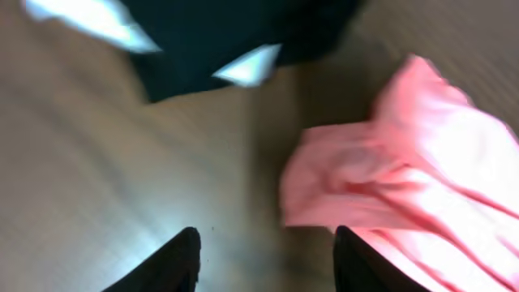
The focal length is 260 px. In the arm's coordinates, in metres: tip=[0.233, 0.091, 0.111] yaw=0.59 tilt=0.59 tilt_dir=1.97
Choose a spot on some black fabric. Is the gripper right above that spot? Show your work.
Black fabric: pixel (287, 21)
Where the gripper would land: (241, 205)
Error right in the picture ≈ 0.023 m
Error up in the picture ≈ 0.123 m
Picture right, in the arm's axes = (cos(yaw), sin(yaw)) = (cos(0.59), sin(0.59)) = (0.831, 0.556)
Picture up, in the arm's axes = (-sin(yaw), cos(yaw)) = (-0.556, 0.831)
Move = error right × picture right + error up × picture up = 0.023 × (0.831, 0.556) + 0.123 × (-0.556, 0.831) = (-0.049, 0.115) m
Target = tip + move = (0.233, 0.091) + (-0.049, 0.115) = (0.184, 0.206) m
Distance to move = √((-0.049)² + 0.115²) = 0.125 m
Lined up (within 0.02 m)? 0.125 ≥ 0.02, so no
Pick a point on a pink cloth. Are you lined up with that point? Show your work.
Pink cloth: pixel (406, 175)
Where the gripper would land: (241, 205)
Error right in the picture ≈ 0.138 m
Error up in the picture ≈ 0.026 m
Picture right, in the arm's axes = (cos(yaw), sin(yaw)) = (cos(0.59), sin(0.59)) = (0.831, 0.556)
Picture up, in the arm's axes = (-sin(yaw), cos(yaw)) = (-0.556, 0.831)
Move = error right × picture right + error up × picture up = 0.138 × (0.831, 0.556) + 0.026 × (-0.556, 0.831) = (0.100, 0.098) m
Target = tip + move = (0.233, 0.091) + (0.100, 0.098) = (0.333, 0.189) m
Distance to move = √(0.100² + 0.098²) = 0.140 m
Lined up (within 0.02 m)? 0.140 ≥ 0.02, so no
